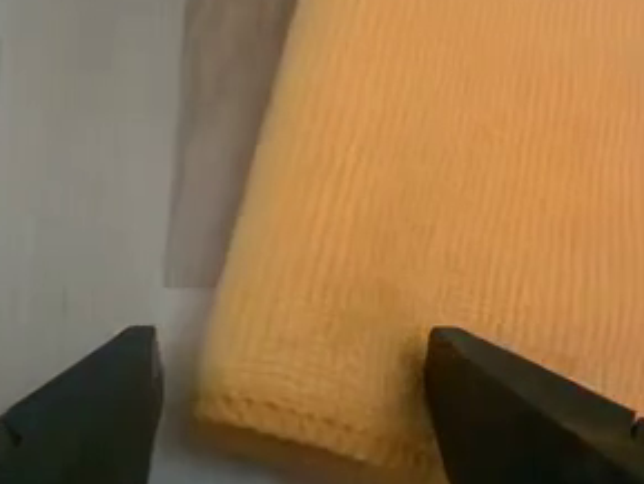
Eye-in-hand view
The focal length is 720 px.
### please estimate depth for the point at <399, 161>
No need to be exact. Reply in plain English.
From the viewpoint of this photo, the point at <399, 161> is 5 inches away.

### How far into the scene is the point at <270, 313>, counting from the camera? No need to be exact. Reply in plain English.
The point at <270, 313> has a depth from the camera of 4 inches.

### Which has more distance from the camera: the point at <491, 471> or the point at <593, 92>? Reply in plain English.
When the point at <593, 92> and the point at <491, 471> are compared by camera distance, the farther is the point at <593, 92>.

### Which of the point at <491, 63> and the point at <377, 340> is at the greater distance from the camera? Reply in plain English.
When the point at <491, 63> and the point at <377, 340> are compared by camera distance, the farther is the point at <491, 63>.

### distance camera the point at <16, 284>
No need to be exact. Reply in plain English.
The point at <16, 284> has a depth from the camera of 4 inches.

